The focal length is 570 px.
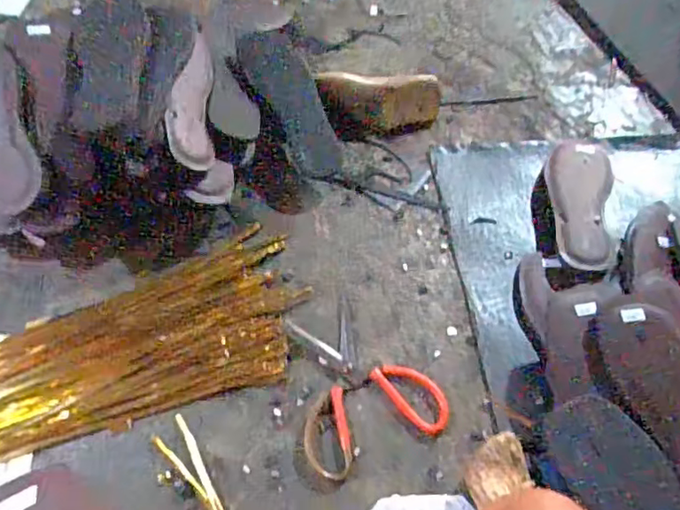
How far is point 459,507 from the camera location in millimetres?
567

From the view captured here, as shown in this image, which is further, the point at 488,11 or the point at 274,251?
the point at 488,11

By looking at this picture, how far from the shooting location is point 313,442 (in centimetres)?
59.9

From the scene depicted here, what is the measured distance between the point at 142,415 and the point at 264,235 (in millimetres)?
257

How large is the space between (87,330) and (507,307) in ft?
1.616

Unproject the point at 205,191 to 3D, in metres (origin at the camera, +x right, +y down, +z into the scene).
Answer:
(-0.166, -0.078, 0.705)

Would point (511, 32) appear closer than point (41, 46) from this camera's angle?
No

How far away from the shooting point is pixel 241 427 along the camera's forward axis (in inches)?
23.88

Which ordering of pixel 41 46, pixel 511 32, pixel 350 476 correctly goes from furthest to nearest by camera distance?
pixel 511 32 → pixel 41 46 → pixel 350 476

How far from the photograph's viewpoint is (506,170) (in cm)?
83.0

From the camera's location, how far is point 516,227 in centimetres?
76.8

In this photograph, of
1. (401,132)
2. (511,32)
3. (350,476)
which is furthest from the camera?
(511,32)

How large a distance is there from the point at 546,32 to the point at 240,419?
32.65 inches

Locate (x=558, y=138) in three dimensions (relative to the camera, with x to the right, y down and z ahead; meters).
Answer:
(0.328, -0.175, 0.857)

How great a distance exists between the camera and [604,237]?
27.43 inches

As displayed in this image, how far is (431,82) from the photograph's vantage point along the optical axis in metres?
0.901

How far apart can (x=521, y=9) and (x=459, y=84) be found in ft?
0.816

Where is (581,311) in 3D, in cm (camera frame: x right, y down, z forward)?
(26.1, 6.1, 61.8)

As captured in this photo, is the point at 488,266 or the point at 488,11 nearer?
the point at 488,266

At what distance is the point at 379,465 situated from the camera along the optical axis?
1.934ft

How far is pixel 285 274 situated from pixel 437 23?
0.587 meters

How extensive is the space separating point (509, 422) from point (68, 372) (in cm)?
48.2

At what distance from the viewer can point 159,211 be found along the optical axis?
683mm
